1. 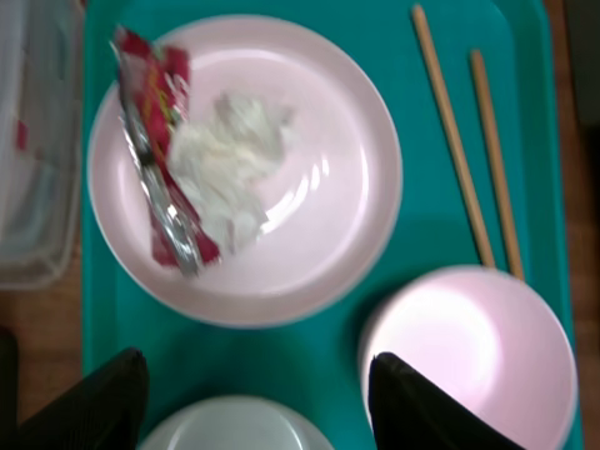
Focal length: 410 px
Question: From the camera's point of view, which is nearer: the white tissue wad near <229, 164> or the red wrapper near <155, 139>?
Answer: The red wrapper, by the look of it.

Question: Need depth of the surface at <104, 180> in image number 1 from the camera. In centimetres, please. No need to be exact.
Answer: The camera is 23 centimeters from the surface at <104, 180> in image number 1.

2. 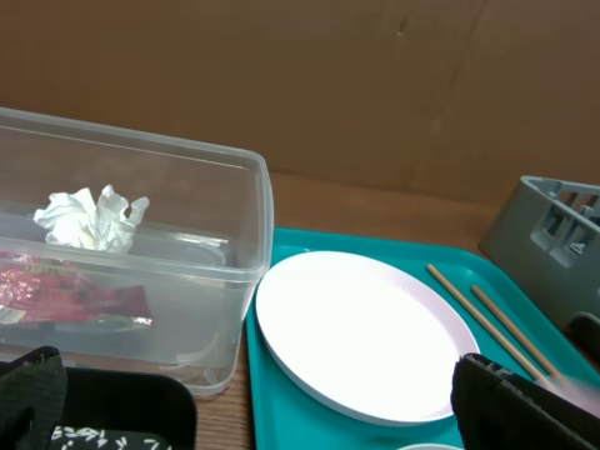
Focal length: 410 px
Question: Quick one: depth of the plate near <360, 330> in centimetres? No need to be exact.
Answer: About 35 centimeters.

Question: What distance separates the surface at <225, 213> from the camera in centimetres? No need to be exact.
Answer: Its depth is about 40 centimeters.

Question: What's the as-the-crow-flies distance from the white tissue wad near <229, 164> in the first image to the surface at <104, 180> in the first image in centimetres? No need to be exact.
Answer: roughly 8 centimeters

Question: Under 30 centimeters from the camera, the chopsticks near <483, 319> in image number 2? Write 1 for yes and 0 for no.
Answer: 0

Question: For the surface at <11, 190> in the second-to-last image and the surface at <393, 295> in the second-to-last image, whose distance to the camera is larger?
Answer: That's the surface at <393, 295> in the second-to-last image.

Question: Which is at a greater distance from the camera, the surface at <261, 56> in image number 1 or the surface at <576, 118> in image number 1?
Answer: The more distant is the surface at <576, 118> in image number 1.

